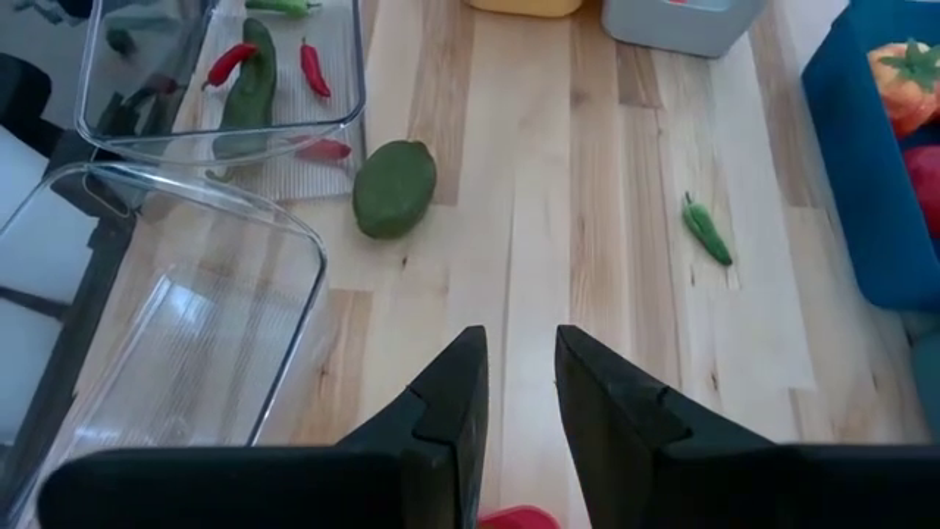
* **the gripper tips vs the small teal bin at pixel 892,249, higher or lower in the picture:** lower
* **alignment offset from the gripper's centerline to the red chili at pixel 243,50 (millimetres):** left by 190 and up by 85
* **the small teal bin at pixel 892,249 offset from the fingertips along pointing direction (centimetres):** 21.8
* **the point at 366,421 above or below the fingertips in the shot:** below
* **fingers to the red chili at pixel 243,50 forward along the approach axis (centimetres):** 29.9
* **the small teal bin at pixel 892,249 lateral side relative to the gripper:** right
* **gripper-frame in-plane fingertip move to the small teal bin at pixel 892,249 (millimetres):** right by 278 and down by 46
